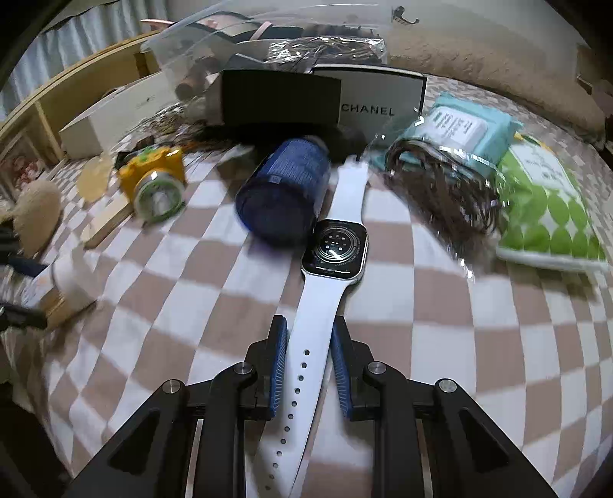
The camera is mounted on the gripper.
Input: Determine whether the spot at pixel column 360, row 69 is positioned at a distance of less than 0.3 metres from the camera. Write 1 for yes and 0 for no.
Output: 1
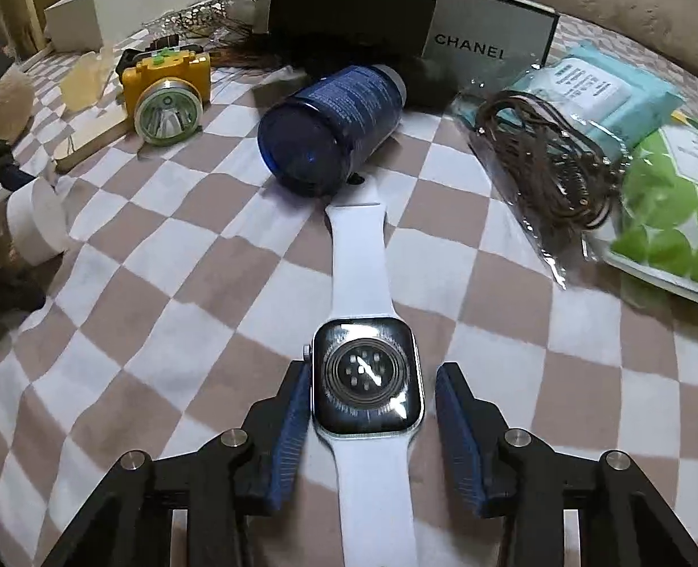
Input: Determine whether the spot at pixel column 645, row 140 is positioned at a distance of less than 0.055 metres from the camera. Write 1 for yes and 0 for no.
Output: 0
